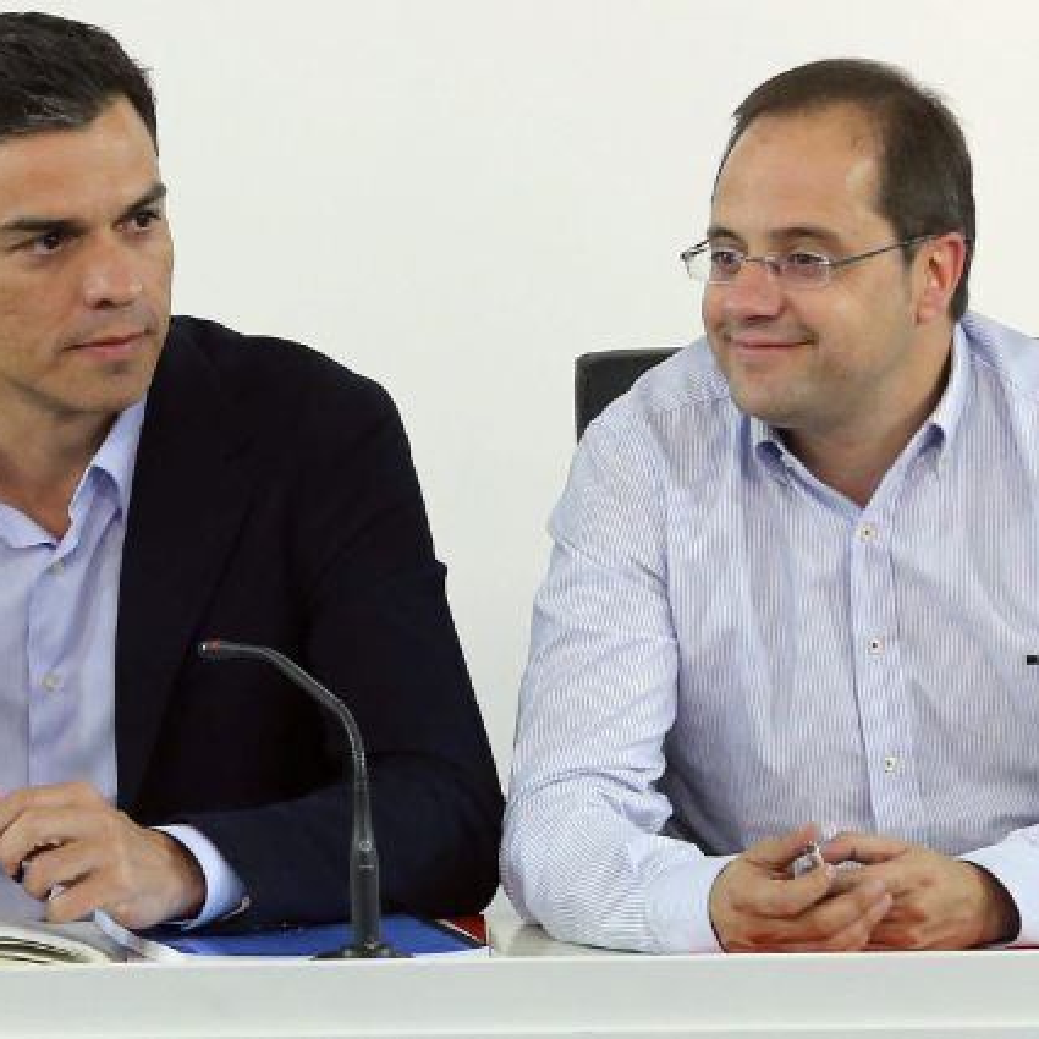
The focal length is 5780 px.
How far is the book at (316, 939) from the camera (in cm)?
313.1
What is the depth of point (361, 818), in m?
3.04
